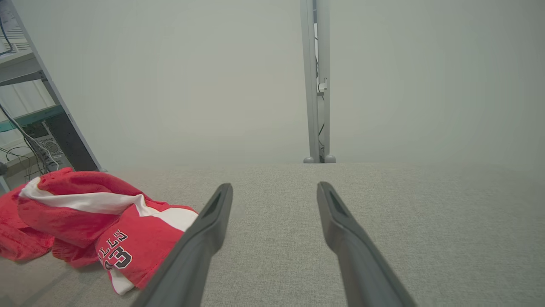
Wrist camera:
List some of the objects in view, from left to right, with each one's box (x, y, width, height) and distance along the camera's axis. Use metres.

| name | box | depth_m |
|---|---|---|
| grey metal post | [300, 0, 19, 163] | 0.564 |
| grey metal post | [316, 0, 20, 163] | 0.627 |

